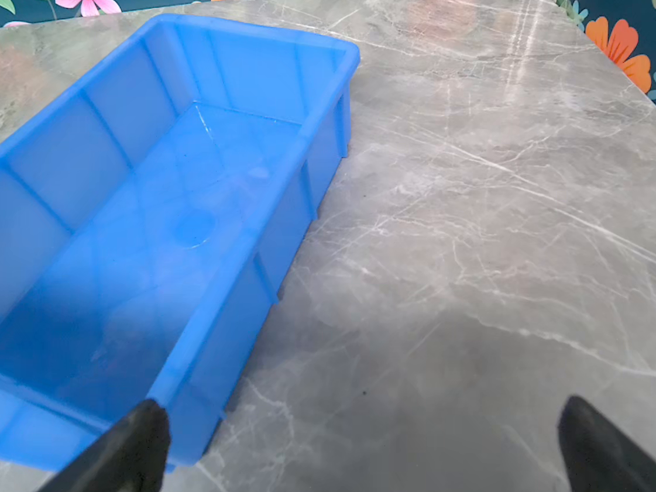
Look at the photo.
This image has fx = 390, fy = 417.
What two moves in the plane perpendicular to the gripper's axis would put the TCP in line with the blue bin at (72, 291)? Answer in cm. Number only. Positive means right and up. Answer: (-13.5, -4.0)
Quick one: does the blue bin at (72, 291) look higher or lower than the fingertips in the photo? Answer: higher
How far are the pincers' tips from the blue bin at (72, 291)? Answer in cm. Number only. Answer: 16.9
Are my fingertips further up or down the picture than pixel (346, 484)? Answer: up
